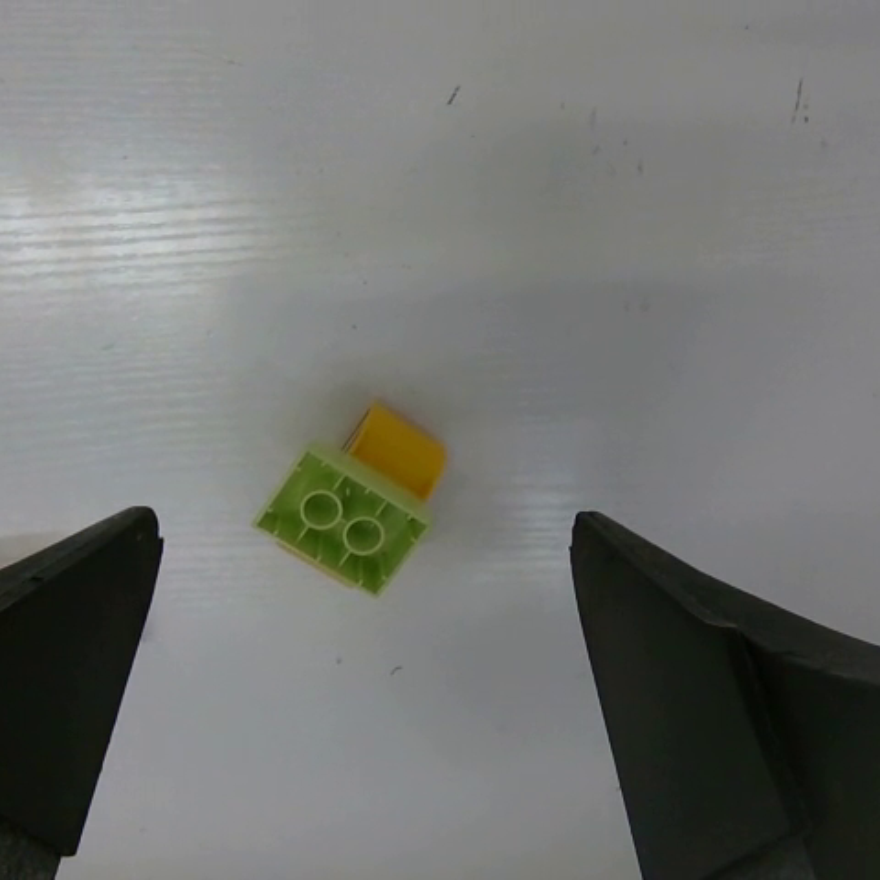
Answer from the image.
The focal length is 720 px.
Where does the lime green brick near [340, 514] sit laterally compared with the fingertips?
1.0 cm left or so.
Ignoring left-right and up-down, how far ahead of the fingers along the tool axis is the lime green brick near [340, 514]?
Roughly 4.4 cm ahead of the tips.
